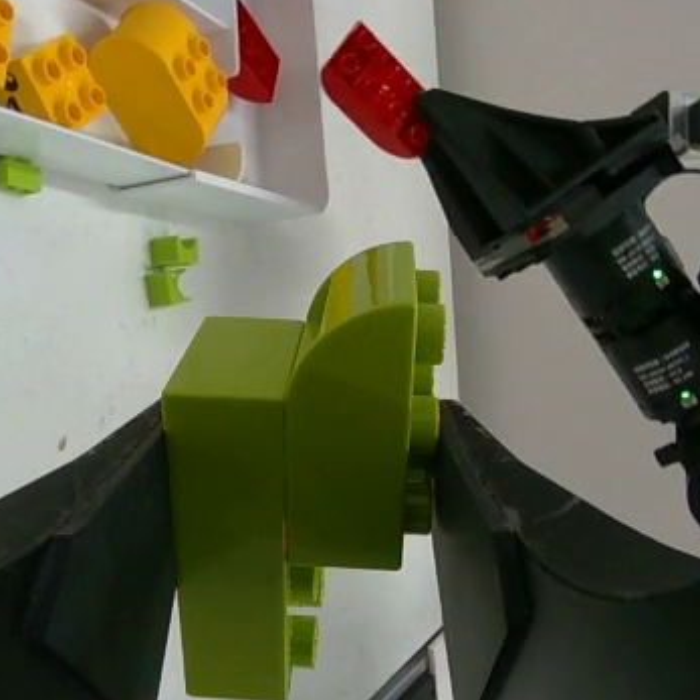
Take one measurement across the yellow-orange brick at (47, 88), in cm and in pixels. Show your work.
True size ~ 2.7 cm
Edge pixels: (31, 53), (65, 126)
Apparent size = sqrt((65 - 31)**2 + (126 - 53)**2) = 81 px
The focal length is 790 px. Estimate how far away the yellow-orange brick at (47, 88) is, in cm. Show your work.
Depth = focal length * true size / apparent size = 790 * 2.7 / 81 = 26.3 cm
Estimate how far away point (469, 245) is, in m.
0.416
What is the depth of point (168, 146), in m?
0.347
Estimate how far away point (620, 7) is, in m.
0.816
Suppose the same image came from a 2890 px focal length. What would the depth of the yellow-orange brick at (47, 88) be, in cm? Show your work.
Depth = focal length * true size / apparent size = 2890 * 2.7 / 81 = 96.3 cm
